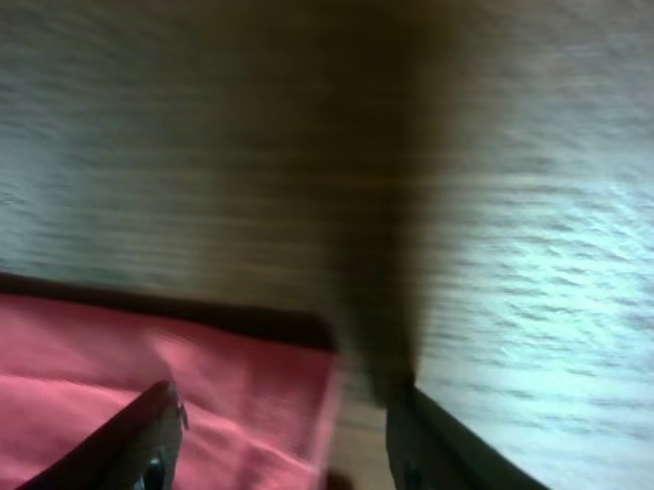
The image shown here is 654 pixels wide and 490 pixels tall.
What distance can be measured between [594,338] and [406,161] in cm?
4.8

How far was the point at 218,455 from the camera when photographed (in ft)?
0.36

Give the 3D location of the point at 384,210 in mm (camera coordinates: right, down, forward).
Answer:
(9, -6, 72)

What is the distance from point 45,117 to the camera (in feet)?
0.22

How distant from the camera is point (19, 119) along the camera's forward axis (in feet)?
0.22

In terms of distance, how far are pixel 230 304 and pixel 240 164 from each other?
0.03 m

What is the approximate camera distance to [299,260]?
79 mm

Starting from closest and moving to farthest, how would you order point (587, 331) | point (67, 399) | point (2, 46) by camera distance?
point (2, 46) < point (587, 331) < point (67, 399)

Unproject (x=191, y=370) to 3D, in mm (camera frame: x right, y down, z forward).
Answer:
(-30, 28, 96)

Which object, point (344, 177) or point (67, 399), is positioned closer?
point (344, 177)

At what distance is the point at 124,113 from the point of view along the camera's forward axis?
0.217 ft

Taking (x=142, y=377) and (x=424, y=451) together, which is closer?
(x=424, y=451)

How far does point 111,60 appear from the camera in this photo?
0.202 feet

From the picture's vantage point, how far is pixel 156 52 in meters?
0.06

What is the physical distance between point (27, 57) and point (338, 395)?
8.7cm

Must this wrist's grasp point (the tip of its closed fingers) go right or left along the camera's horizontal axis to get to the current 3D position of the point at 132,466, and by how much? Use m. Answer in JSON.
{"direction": "left", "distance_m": 0.021}

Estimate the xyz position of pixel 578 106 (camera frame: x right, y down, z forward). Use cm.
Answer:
(3.2, -1.8, 6.1)

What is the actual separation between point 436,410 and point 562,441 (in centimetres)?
4.0

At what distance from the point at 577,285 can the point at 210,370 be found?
7.2 cm

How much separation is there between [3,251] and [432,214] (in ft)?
0.28

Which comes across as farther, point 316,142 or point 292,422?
point 292,422

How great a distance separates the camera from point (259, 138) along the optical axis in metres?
0.07

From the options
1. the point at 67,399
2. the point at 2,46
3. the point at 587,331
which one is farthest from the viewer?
the point at 67,399

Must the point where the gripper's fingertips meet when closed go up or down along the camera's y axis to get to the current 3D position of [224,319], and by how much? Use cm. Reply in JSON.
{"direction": "up", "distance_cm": 1.9}

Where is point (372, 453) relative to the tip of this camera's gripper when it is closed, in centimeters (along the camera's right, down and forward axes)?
(2.1, 1.8, 1.7)

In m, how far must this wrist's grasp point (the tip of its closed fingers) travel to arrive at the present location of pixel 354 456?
0.03

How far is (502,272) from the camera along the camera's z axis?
7.7cm
